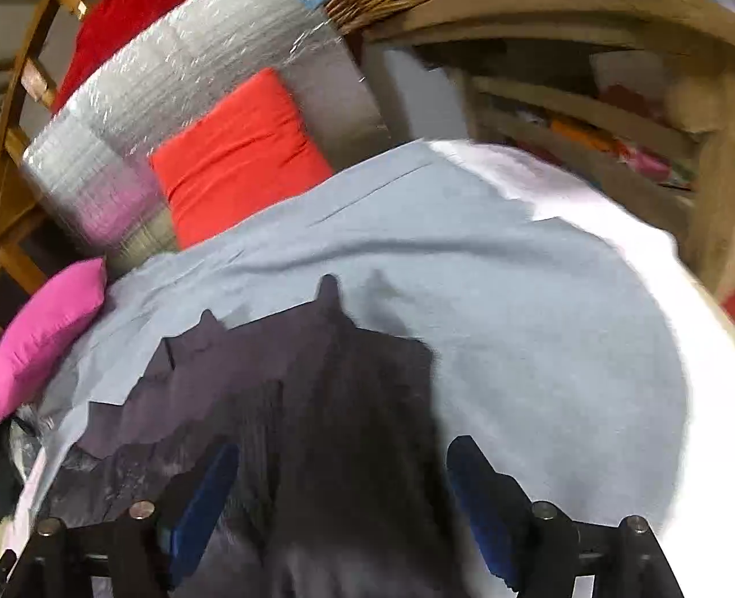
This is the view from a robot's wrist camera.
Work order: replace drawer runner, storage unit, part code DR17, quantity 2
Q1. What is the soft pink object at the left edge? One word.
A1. Cushion

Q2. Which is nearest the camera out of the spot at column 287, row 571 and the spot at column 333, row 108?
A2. spot at column 287, row 571

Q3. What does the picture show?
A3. A dark garment lies on a grey-blue cloth over a white surface, with bright cushions, a shiny silver panel and wooden furniture behind it, and gripper fingers in front.

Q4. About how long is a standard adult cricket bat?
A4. Just under one metre

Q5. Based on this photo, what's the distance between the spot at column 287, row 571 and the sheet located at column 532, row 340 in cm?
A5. 21.9

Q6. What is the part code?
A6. DR17

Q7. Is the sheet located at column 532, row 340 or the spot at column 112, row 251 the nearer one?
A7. sheet located at column 532, row 340

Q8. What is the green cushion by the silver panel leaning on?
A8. That cushion is red, not green; it leans on the silver panel.

